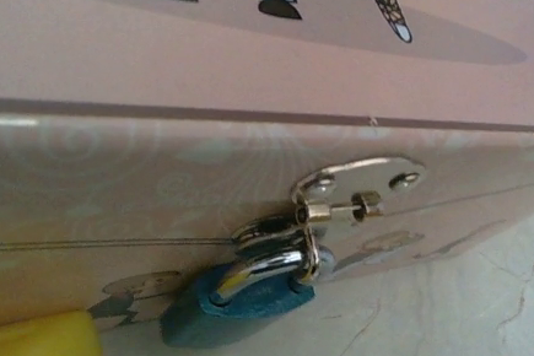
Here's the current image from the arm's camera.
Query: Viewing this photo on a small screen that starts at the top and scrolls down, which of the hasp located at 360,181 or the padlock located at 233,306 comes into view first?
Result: the hasp
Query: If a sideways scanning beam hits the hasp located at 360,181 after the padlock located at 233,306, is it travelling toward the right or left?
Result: right
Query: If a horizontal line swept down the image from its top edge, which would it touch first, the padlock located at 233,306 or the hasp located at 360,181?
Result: the hasp
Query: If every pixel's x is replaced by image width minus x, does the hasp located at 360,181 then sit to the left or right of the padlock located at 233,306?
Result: left
